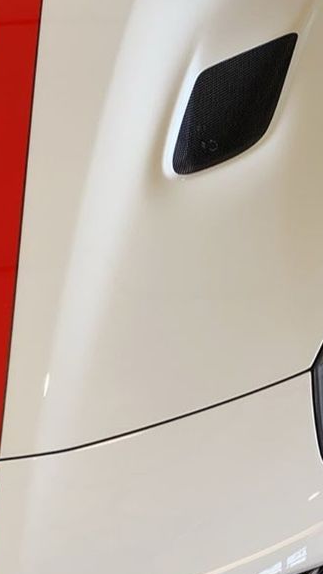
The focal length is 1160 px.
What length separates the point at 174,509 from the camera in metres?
1.07

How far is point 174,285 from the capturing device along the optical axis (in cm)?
118

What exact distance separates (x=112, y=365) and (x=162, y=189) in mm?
215

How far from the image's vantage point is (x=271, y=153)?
1.25m

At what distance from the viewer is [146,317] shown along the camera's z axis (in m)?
1.17

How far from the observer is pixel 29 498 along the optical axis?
1.09 m

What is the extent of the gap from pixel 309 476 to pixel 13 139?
1.58ft

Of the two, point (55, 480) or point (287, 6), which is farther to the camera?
point (287, 6)

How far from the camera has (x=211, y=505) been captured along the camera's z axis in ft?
3.53

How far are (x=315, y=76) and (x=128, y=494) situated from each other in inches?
20.6

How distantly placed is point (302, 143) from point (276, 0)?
228 millimetres

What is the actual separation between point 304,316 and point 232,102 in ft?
0.96

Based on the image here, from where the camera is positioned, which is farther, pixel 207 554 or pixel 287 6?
pixel 287 6

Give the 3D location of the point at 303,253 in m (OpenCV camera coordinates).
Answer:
(0.15, -0.03, 1.18)

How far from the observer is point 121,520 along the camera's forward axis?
42.3 inches

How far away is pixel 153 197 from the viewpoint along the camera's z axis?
1237 mm

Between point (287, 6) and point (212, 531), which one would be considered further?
point (287, 6)

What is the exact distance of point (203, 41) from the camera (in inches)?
53.0

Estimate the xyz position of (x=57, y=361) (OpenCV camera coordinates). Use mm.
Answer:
(-102, 73, 1141)

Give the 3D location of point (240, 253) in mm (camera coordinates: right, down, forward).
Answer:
(82, -34, 1193)
